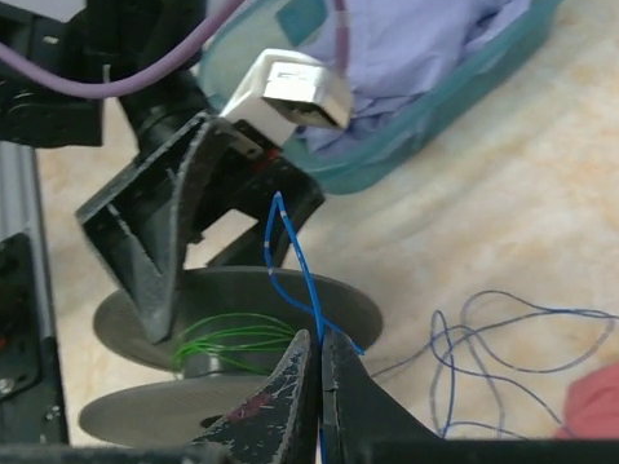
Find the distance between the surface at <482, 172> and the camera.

51.3 cm or so.

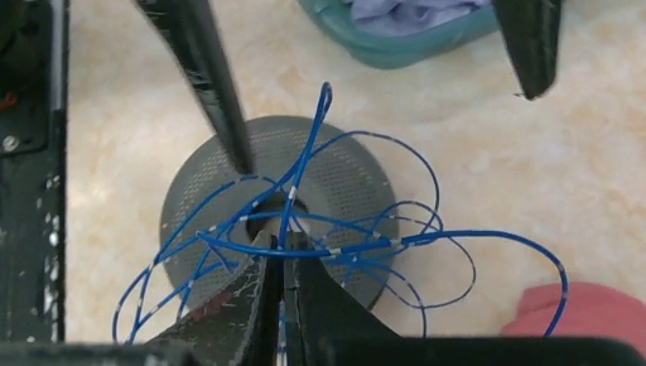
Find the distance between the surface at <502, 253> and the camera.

50.9 cm or so.

